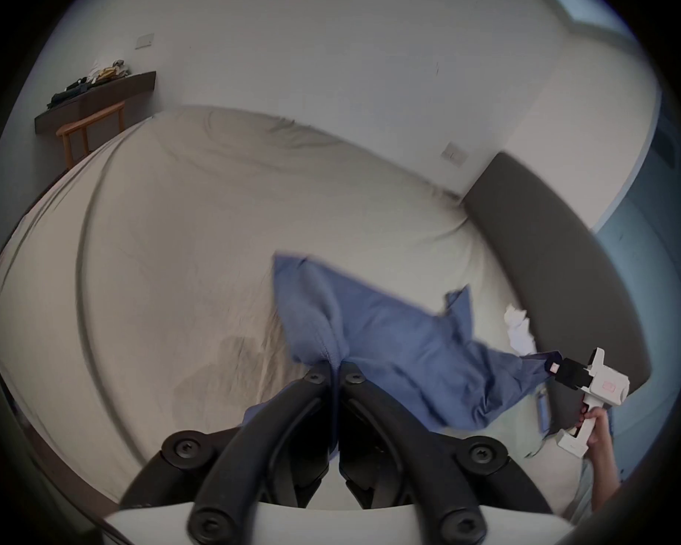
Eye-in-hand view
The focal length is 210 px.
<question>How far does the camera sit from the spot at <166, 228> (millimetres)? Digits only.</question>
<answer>331</answer>
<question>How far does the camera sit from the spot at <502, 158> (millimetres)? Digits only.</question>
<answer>943</answer>
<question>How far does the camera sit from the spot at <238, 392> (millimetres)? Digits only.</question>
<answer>244</answer>
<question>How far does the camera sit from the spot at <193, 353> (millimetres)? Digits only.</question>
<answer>245</answer>
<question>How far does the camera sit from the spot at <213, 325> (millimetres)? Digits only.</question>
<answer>283</answer>
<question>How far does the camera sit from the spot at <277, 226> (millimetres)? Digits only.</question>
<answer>456</answer>
